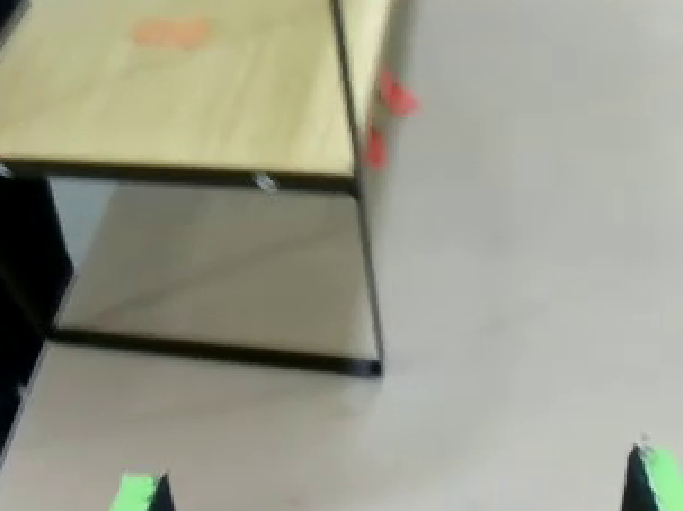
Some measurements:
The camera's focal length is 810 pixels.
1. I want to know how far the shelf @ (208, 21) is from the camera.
38.7 centimeters
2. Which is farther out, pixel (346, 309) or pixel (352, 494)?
pixel (346, 309)
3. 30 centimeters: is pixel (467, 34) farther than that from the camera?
yes
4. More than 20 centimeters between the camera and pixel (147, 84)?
yes
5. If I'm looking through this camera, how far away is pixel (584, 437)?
40.6 centimeters
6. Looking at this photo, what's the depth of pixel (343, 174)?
31.7 centimeters
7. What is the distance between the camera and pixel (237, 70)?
36.1 centimeters
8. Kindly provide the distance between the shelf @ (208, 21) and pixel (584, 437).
28.7 centimeters
